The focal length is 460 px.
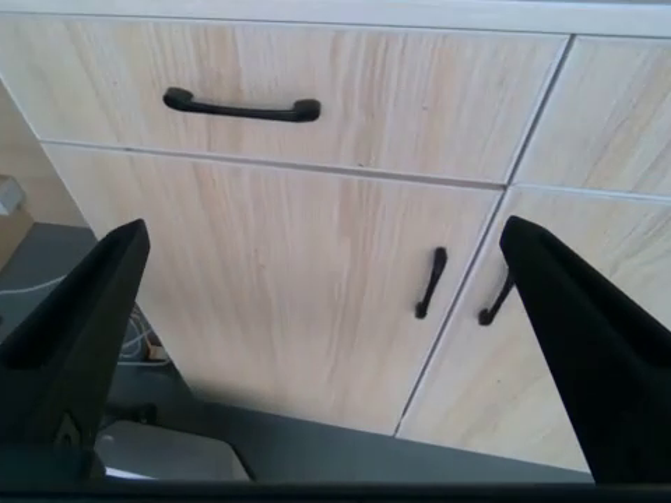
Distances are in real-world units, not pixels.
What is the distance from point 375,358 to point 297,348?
129mm

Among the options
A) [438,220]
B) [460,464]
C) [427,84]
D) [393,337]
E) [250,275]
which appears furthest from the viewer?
[460,464]

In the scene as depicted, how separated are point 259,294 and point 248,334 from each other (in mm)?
144

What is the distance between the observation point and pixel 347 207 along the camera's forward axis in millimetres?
460

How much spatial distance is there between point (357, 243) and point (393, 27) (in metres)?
0.244

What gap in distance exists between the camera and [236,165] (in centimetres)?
42.6

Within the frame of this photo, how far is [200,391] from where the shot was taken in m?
1.042

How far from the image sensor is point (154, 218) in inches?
20.04

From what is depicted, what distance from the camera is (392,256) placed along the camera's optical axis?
520 millimetres

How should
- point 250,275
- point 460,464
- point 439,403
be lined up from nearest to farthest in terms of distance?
point 250,275
point 439,403
point 460,464

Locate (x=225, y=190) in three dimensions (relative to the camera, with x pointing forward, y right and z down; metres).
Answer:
(0.456, -0.111, -0.061)

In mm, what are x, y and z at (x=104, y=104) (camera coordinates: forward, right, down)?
(379, -200, -128)

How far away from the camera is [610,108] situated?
0.347 metres

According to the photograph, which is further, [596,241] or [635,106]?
[596,241]

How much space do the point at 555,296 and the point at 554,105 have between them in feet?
0.954

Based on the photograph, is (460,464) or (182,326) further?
(460,464)

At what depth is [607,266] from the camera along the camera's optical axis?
19.83 inches

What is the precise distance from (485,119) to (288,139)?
0.518 feet

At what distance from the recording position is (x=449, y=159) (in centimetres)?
39.7

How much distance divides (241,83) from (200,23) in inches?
2.06

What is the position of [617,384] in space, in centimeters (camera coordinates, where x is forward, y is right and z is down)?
(8.5, 4.9, 2.3)

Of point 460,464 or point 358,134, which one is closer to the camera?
point 358,134

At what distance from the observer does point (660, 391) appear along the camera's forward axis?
0.077 metres
